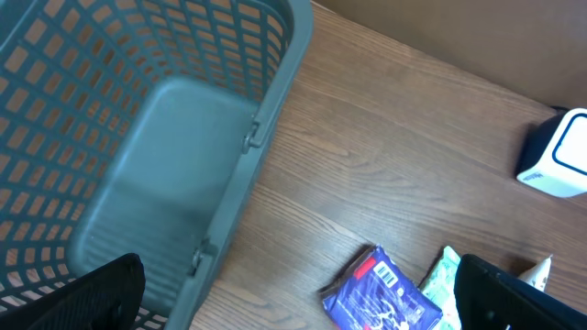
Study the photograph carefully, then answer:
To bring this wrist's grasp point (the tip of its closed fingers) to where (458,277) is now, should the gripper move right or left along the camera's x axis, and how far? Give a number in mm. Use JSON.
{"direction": "right", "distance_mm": 48}

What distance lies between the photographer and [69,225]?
45.2cm

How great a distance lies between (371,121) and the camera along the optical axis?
545 mm

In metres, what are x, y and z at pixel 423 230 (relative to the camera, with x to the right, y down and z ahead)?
(0.216, 0.107, 0.500)

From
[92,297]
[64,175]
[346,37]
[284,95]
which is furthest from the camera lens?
[346,37]

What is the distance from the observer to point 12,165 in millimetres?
342

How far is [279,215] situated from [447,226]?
0.285 meters

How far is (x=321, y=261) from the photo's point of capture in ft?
1.598

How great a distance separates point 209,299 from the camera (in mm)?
472

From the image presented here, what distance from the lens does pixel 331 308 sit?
42.2cm

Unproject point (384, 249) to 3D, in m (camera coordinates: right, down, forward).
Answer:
(0.149, 0.137, 0.492)

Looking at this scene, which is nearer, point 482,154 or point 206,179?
point 206,179

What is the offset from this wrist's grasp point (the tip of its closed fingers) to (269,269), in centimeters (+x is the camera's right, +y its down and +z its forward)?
(-4.1, 13.3, 38.9)

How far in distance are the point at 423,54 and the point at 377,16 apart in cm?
11.5

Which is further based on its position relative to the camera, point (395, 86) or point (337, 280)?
point (395, 86)

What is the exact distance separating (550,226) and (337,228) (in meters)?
0.366

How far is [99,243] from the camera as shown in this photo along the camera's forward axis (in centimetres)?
46.7

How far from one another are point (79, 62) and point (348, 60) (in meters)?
0.432

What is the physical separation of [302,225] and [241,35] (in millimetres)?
303

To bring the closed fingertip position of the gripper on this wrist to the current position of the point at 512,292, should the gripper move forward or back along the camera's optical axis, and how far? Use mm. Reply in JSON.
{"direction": "back", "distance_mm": 30}

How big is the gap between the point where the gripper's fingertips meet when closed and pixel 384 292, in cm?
37.0

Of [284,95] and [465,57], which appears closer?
[284,95]

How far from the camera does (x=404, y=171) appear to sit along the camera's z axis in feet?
1.718

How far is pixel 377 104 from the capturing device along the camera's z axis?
553mm

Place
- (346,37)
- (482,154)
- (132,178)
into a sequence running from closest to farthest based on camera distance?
1. (132,178)
2. (482,154)
3. (346,37)

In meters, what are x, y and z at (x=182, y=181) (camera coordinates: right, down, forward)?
(-0.185, 0.025, 0.491)

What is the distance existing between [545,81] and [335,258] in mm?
479
